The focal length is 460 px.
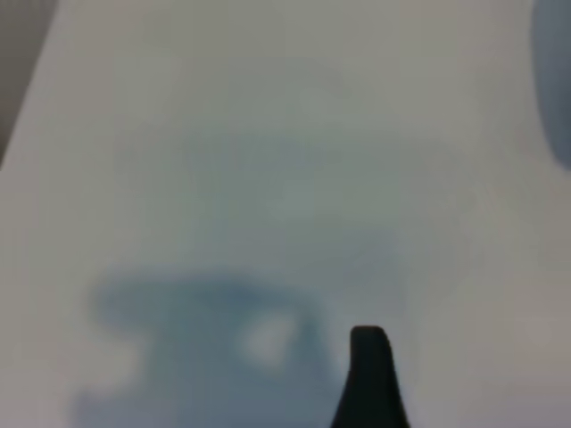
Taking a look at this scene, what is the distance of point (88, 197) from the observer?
29.6 cm

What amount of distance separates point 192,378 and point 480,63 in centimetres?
29.0

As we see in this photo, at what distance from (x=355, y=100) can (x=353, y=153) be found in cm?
4.3

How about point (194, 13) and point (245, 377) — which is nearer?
point (245, 377)

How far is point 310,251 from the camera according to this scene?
0.280 meters

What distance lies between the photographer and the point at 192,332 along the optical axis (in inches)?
10.31

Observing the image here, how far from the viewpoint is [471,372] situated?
0.252 meters

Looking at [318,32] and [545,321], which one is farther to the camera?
[318,32]

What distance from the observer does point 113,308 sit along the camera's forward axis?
267 millimetres

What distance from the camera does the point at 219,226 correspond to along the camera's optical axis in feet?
0.942

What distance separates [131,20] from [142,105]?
80 millimetres

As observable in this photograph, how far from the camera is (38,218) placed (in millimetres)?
290

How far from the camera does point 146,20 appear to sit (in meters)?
0.357

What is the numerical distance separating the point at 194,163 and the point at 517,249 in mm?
210

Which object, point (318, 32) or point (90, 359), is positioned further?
point (318, 32)

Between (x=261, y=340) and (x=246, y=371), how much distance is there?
0.018 m

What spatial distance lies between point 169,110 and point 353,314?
0.610 feet

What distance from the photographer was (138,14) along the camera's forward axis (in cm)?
35.9

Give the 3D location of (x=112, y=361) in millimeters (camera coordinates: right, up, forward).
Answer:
(-98, -88, 256)

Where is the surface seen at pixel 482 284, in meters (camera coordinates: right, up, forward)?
(0.112, -0.048, 0.271)

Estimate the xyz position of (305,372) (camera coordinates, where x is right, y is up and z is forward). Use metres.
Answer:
(0.008, -0.093, 0.253)
